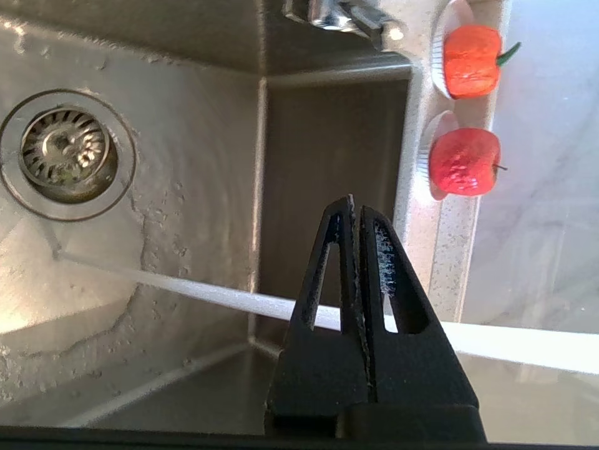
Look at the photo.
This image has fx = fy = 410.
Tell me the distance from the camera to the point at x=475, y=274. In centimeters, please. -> 52.8
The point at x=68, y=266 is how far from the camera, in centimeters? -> 39.0
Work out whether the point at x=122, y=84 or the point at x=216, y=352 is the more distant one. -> point at x=216, y=352
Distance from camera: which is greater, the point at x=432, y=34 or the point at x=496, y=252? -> point at x=496, y=252
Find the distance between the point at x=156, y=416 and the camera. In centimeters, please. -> 44.2
